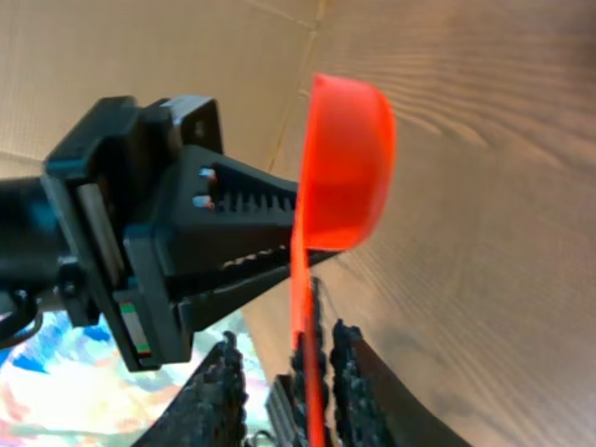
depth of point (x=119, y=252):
13 centimeters
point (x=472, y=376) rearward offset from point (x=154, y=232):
20 centimeters
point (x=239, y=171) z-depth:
17 centimeters
